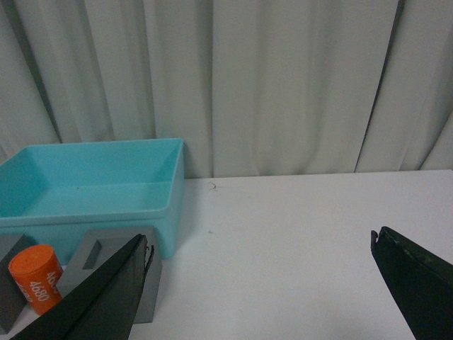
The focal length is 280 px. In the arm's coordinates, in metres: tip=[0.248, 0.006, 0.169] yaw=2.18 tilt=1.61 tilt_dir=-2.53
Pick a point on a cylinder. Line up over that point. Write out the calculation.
Cylinder: at (37, 278)
Going straight down, the gripper lands: below the image
Offset right in the image: about -0.231 m
Offset up in the image: about 0.151 m
Image right, in the arm's axes = (cos(yaw), sin(yaw)) = (cos(2.18), sin(2.18)) = (-0.572, 0.820)
Image up, in the arm's axes = (-sin(yaw), cos(yaw)) = (-0.820, -0.572)
Move = offset right * image right + offset up * image up = -0.231 * (-0.572, 0.820) + 0.151 * (-0.820, -0.572) = (0.008, -0.276) m
New position = tip + move = (0.248, 0.006) + (0.008, -0.276) = (0.256, -0.270) m
Distance to move = sqrt(0.008^2 + (-0.276)^2) = 0.276 m
Lined up already (within 0.02 m)? 0.276 >= 0.02, so no
